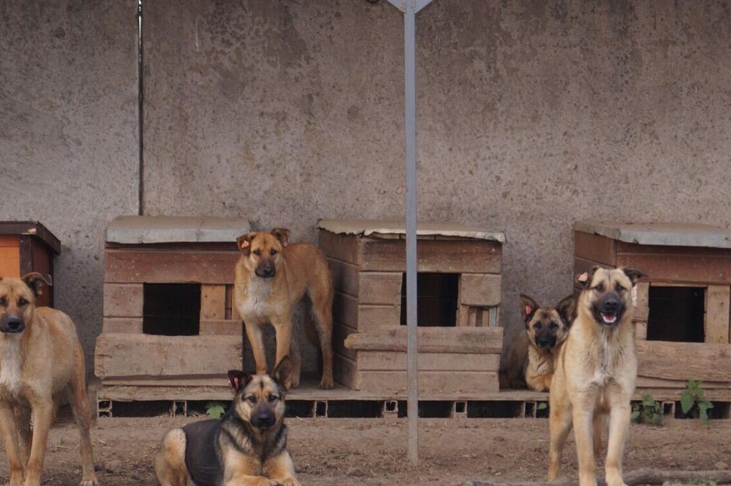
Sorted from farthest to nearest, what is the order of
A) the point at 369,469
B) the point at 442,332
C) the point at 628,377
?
the point at 442,332, the point at 369,469, the point at 628,377

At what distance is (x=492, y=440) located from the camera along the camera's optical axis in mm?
9174

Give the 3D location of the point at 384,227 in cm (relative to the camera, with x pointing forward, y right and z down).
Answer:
(988, 14, -12)

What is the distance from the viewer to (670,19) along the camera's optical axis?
11.2 metres

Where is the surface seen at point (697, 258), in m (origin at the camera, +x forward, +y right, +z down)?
(9.85, 2.47, 0.12)

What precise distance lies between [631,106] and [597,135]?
14.7 inches

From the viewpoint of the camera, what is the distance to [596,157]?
36.6 feet

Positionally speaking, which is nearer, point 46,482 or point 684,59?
point 46,482

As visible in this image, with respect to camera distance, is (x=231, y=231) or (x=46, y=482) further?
(x=231, y=231)

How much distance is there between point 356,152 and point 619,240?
8.02ft

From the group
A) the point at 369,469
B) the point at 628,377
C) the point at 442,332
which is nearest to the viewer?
the point at 628,377

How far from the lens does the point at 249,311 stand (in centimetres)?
978

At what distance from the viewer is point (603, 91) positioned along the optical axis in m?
11.2

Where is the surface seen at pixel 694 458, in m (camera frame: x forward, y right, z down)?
(8.57, 2.13, 1.40)

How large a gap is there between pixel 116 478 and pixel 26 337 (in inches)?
47.4

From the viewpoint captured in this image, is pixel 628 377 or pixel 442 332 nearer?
pixel 628 377

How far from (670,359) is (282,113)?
3.71 m

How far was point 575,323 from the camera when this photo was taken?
278 inches

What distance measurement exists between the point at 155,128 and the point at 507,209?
3.00 metres

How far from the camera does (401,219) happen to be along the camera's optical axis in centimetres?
1101

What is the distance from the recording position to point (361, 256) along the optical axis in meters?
9.71

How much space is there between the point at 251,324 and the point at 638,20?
13.8ft

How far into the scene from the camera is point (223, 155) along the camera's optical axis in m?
10.9
